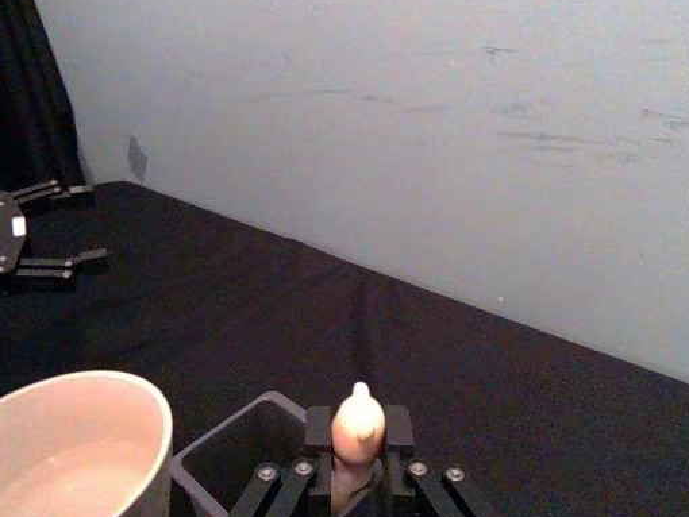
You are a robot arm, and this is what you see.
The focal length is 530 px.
[request] How far is the holder located at (234, 454) from me, looking through this camera in inches?
[reply] 8.3
[request] How far is the spoon located at (357, 425) from me, looking through this camera in inches?
[reply] 5.8
[request] How far is pixel (381, 442) from me, looking through this camera in inches?
[reply] 5.9
[request] How far is pixel (250, 116) from me, looking through this camera in inches?
[reply] 23.6
[request] How far is pixel (183, 433) from me, looking through this camera in inches?
[reply] 14.4
